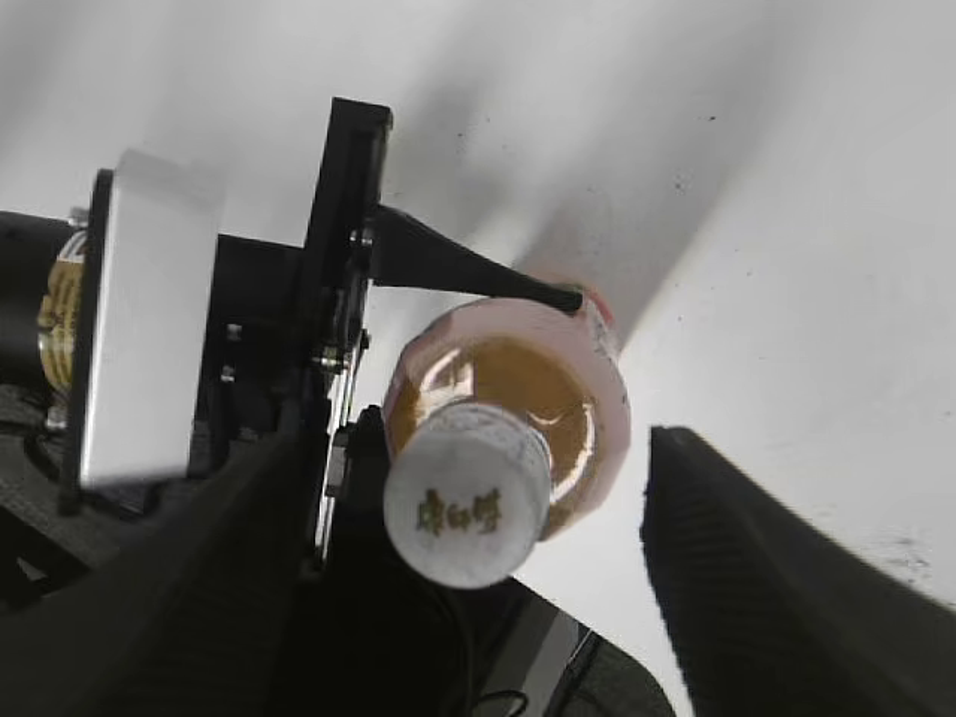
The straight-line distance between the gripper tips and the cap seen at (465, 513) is 0.3 inches.
